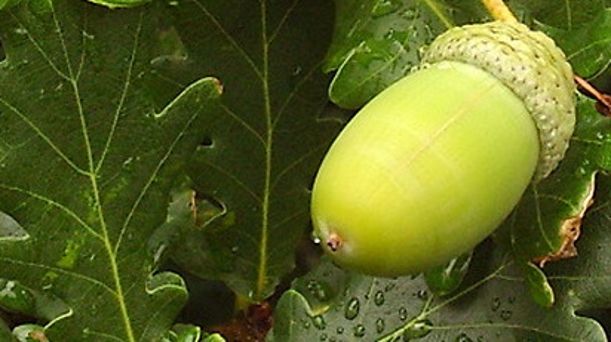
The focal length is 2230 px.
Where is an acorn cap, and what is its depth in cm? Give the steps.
Location: (519, 76)
Edges: (461, 25), (573, 129)
Size in pixels = sqrt((573 - 461)**2 + (129 - 25)**2) = 153 px
True size ~ 1.5 cm
Depth = focal length * true size / size in pixels = 2230 * 1.5 / 153 = 21.9 cm
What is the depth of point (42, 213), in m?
0.218
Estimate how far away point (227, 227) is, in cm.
24.3
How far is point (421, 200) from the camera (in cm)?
20.4
